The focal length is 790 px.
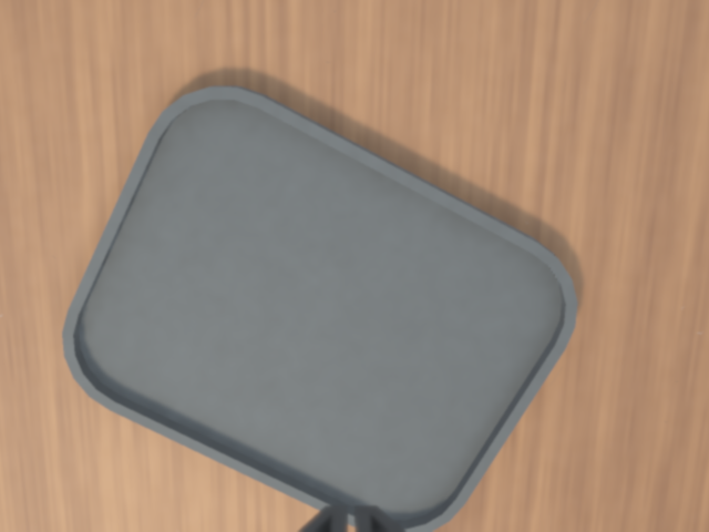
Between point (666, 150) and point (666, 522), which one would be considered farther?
point (666, 522)

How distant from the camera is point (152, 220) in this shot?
1.082 ft

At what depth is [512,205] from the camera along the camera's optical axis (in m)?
0.329

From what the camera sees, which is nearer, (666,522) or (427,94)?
(427,94)

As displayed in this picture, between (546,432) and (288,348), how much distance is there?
0.123 metres

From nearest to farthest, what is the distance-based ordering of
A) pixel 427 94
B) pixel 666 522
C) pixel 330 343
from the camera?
pixel 427 94
pixel 330 343
pixel 666 522

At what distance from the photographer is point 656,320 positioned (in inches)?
13.46

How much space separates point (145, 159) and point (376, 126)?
0.094 metres

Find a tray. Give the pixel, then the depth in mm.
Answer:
(314, 311), 340 mm

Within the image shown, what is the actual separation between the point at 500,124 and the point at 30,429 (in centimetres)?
25.0

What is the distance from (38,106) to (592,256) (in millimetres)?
239

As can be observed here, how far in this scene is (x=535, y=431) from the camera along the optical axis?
0.357 meters

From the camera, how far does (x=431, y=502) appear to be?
0.364 m

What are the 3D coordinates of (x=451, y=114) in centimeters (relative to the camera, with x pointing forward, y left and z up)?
(32.0, -3.9, 6.1)

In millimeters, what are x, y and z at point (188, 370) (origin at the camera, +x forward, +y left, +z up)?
(348, 74, -46)

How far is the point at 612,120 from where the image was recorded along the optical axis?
320 millimetres

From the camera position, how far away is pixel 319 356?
34.5 centimetres

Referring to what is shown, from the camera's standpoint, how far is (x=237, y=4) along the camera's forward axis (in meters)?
0.310
